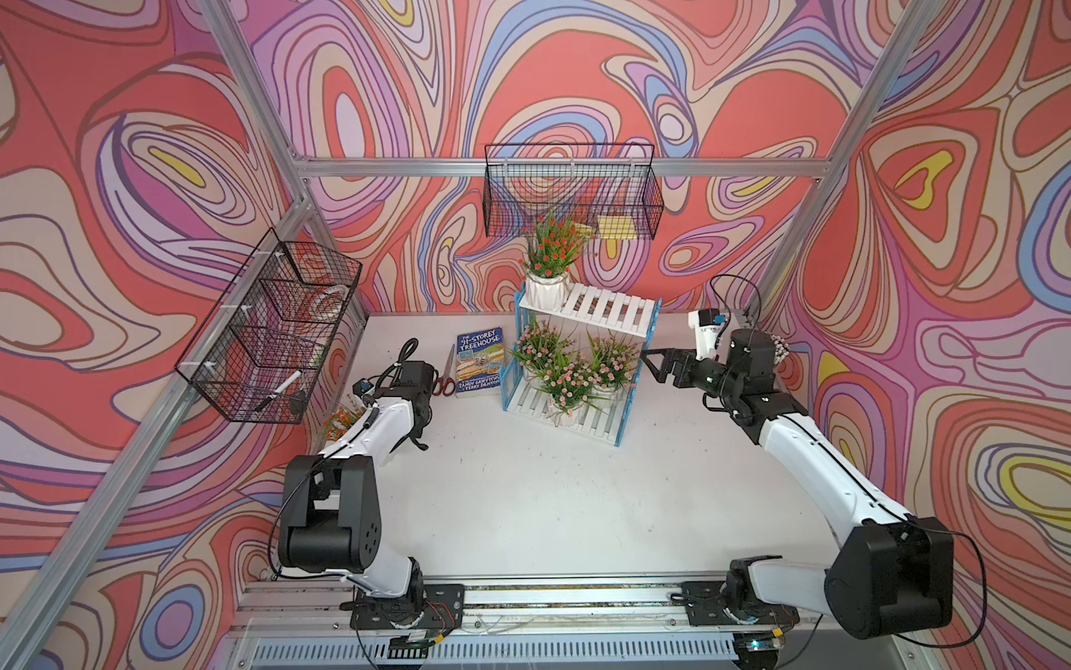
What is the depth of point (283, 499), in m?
0.450
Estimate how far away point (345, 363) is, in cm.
115.9
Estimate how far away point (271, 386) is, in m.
0.751
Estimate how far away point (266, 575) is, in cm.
82.2
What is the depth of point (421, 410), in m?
0.687
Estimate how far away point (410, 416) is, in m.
0.646
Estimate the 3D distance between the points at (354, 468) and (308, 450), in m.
0.644
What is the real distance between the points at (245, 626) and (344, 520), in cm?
52.0
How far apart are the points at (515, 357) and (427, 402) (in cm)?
27.5
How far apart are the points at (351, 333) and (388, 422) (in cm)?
74.5
